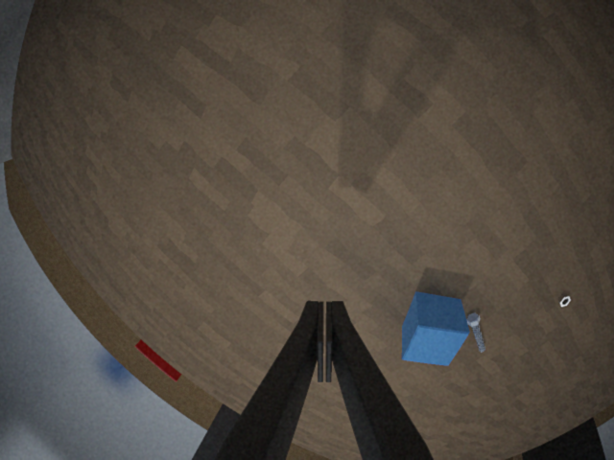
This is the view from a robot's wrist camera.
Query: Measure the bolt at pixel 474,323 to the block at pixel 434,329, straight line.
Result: Roughly 5.1 cm.
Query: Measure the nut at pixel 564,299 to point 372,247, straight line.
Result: Roughly 17.4 cm.
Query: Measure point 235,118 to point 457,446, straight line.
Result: Roughly 49.9 cm.
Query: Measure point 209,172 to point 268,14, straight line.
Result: Roughly 11.5 cm.
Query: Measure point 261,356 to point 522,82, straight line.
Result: Roughly 32.0 cm.
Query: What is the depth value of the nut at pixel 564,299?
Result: Roughly 14.0 cm.
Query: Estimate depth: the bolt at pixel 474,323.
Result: Roughly 16.3 cm.
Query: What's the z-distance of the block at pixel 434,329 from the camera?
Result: Roughly 14.3 cm.
